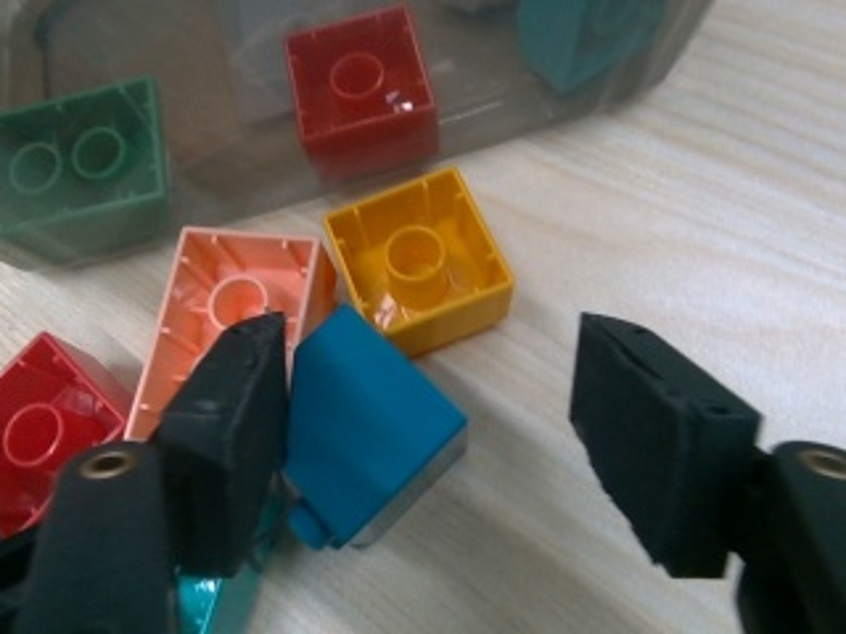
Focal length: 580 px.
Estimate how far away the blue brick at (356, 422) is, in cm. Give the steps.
Physical span ≈ 3.0 cm
Edges: (290, 489), (414, 366)
Span in the image = sqrt((414 - 290)^2 + (489 - 366)^2) = 175 px
Depth = focal length * physical span / span in the image = 580 * 3.0 / 175 = 9.9 cm
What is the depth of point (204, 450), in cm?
6.3
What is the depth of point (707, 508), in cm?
6.7
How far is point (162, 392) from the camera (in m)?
0.117
